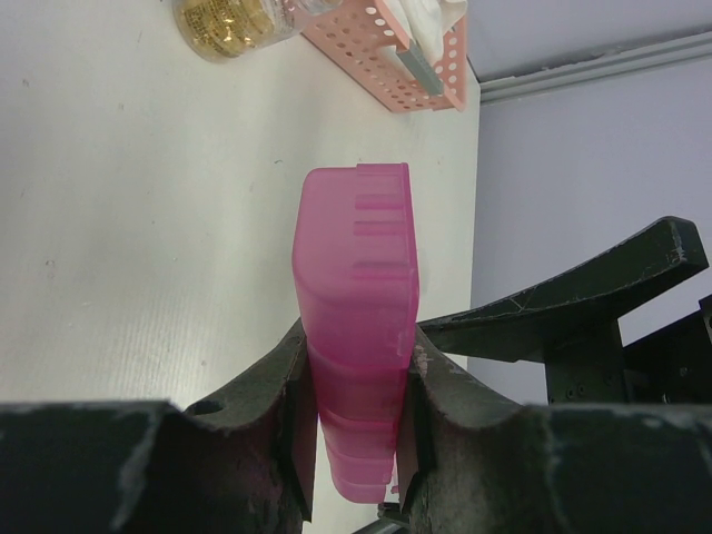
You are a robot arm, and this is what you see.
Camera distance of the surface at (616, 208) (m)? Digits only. 0.718
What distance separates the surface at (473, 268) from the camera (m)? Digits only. 0.823
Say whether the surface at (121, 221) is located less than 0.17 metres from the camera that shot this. No.
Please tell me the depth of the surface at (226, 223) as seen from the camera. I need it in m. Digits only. 0.287
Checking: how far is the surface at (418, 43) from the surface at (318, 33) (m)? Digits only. 0.118
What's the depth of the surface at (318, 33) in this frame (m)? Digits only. 0.356
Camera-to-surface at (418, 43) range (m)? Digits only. 0.425
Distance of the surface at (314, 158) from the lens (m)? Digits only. 0.371
